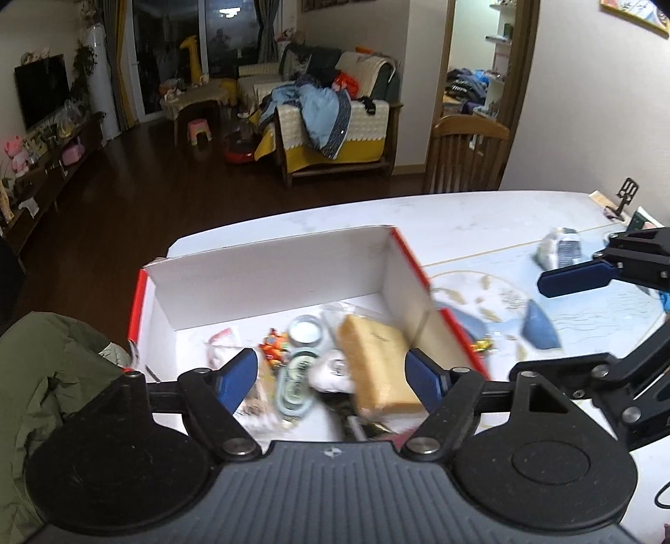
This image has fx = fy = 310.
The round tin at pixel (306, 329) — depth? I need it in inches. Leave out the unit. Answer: 14.6
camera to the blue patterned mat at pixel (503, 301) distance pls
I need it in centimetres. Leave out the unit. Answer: 41.4
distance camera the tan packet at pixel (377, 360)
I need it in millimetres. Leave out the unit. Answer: 278
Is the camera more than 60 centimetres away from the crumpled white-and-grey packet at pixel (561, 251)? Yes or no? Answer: No.
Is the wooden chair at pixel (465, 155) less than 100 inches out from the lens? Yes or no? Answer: Yes.
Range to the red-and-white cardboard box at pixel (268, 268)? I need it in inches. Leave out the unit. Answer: 13.3
